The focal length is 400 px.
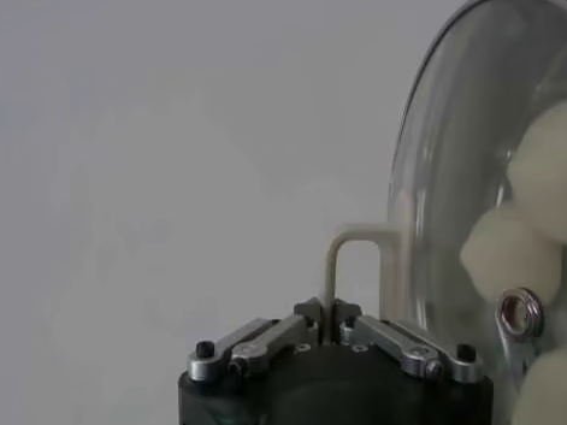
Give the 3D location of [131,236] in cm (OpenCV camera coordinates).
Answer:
(-20.2, 3.2, 53.9)

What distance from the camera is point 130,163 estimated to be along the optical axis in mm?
543

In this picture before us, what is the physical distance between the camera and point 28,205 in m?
0.557

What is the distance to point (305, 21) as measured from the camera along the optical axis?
21.08 inches

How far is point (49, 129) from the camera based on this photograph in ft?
1.825

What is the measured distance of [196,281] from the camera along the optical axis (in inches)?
20.80

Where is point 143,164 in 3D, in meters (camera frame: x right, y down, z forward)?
(-0.187, -0.064, 0.542)

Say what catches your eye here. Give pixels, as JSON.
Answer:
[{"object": "round glass lid", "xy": [446, 172]}]

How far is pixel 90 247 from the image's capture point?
21.43 inches

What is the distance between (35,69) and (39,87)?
0.085ft

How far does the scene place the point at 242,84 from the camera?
0.532m

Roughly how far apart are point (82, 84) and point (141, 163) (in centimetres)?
13.7

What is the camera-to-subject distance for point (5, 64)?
568mm

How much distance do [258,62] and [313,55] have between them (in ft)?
0.244

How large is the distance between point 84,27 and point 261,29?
0.806 ft
